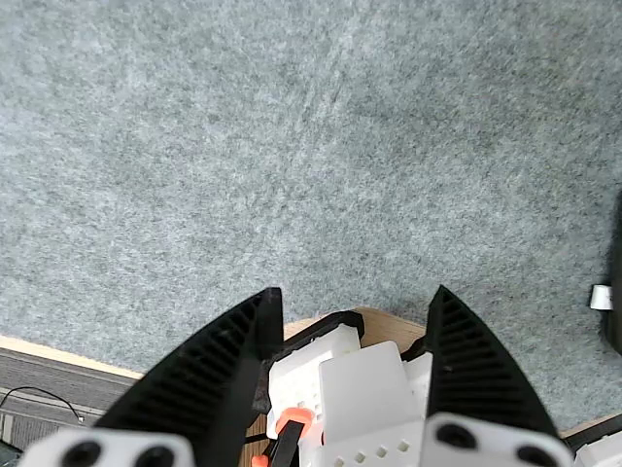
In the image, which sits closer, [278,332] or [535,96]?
[278,332]

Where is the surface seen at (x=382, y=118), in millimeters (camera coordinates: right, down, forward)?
(35, -47, 187)

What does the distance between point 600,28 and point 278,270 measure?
0.171 meters

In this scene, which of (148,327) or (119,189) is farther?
(148,327)

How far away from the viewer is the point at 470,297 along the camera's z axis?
0.238 m

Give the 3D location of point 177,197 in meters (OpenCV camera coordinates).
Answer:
(-0.056, -0.015, 0.201)

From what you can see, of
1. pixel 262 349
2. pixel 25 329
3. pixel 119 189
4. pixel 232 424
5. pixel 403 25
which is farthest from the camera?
pixel 25 329

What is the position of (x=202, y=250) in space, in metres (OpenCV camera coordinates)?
(-0.048, 0.010, 0.216)

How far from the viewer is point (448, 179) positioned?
0.666ft

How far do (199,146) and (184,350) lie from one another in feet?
0.363

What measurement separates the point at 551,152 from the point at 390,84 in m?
0.082

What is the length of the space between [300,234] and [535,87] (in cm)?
11.9

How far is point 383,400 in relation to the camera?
204mm

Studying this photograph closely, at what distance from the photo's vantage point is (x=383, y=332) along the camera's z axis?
24.7cm

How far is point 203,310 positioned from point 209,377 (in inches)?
5.67

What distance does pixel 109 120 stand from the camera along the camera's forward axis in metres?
0.183

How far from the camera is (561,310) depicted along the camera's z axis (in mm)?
247

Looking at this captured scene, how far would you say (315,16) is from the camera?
166mm

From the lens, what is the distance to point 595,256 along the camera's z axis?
229 millimetres

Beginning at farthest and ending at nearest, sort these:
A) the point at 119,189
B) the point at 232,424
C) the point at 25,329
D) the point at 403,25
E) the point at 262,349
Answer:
the point at 25,329 → the point at 119,189 → the point at 403,25 → the point at 262,349 → the point at 232,424

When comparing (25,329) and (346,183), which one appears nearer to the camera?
(346,183)

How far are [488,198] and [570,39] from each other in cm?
7.2

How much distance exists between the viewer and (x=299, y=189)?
20.2 centimetres
